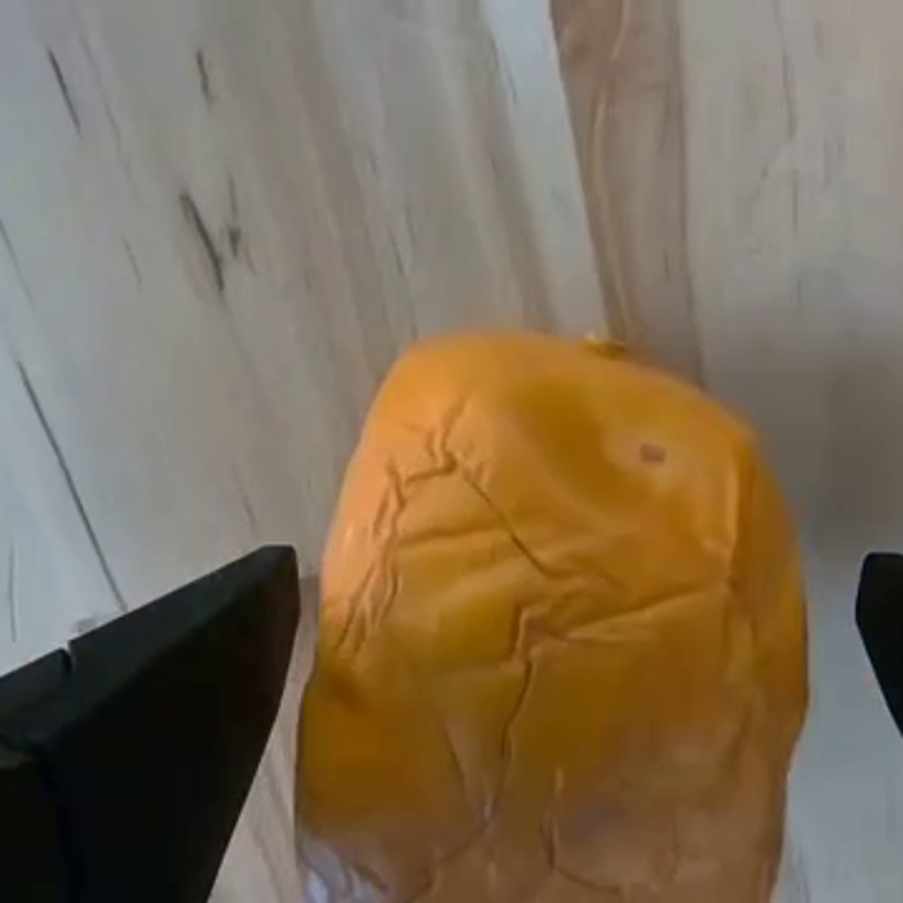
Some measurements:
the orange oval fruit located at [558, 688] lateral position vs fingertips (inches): left: 0.2
